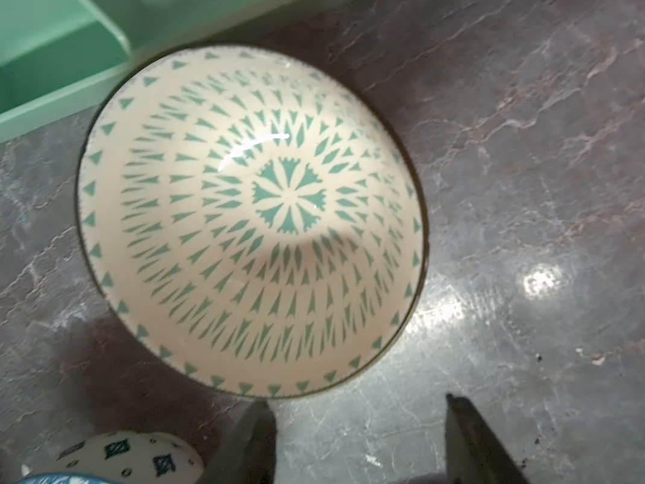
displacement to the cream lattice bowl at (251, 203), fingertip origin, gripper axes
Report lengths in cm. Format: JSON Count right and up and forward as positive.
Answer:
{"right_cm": -4.9, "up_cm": 0.0, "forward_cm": 10.2}
